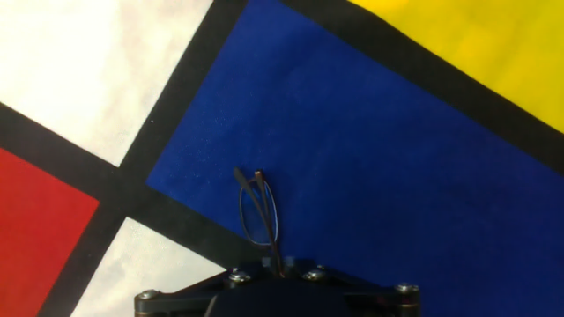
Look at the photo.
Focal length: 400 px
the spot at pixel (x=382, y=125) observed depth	29 cm
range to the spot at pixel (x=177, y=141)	28 cm
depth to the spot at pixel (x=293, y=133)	28 cm
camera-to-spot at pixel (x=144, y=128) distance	28 cm
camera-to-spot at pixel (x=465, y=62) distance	29 cm
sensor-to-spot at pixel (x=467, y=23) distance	29 cm
